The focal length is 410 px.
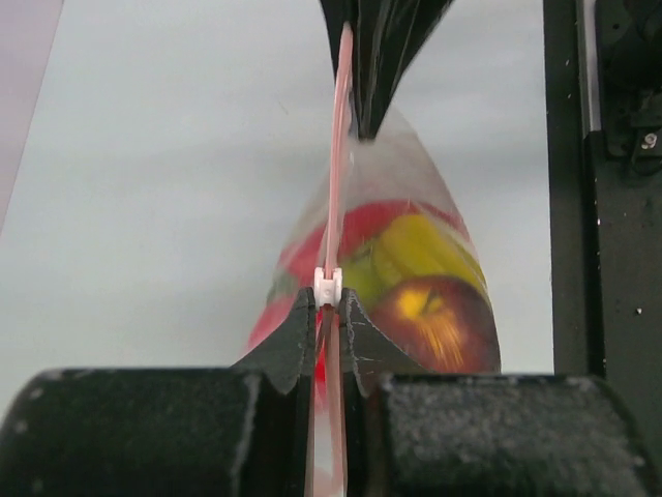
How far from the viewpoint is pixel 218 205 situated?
489 millimetres

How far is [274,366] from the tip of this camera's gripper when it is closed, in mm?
71

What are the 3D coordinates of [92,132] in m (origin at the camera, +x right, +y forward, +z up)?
(-0.336, 0.559, 0.156)

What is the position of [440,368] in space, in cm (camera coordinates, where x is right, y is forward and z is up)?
(5.1, 19.1, -5.9)

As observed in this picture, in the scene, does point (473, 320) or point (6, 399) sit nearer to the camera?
point (473, 320)

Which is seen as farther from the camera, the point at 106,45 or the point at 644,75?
the point at 106,45

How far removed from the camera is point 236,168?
49.7 cm

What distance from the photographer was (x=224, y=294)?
458 millimetres

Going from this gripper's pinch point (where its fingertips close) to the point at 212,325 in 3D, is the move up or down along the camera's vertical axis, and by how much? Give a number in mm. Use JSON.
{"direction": "down", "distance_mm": 73}

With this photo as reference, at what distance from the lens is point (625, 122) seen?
0.401m

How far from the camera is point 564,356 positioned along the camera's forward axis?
374 mm

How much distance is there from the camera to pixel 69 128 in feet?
1.868

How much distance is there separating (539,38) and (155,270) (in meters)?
0.523

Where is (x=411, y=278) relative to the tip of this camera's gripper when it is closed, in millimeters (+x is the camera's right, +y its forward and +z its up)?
(45, 75, -1)

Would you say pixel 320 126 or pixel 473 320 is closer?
pixel 473 320

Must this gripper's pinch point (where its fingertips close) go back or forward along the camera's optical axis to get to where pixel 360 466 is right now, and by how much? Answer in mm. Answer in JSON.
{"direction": "back", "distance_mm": 92}

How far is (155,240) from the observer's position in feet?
1.623

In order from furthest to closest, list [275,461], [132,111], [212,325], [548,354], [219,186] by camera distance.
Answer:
[132,111] > [219,186] > [212,325] > [548,354] > [275,461]

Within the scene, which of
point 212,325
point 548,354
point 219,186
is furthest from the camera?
point 219,186

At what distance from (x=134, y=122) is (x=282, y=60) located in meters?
0.219

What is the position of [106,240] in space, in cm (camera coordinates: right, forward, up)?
(-28.9, 50.9, 0.4)

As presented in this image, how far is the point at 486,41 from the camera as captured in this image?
18.49 inches

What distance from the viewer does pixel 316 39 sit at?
0.520 m

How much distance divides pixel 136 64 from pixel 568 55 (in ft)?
1.850

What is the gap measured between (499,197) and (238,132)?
321 mm

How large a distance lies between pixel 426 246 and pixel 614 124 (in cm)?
30.4

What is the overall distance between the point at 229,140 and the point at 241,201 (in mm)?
86
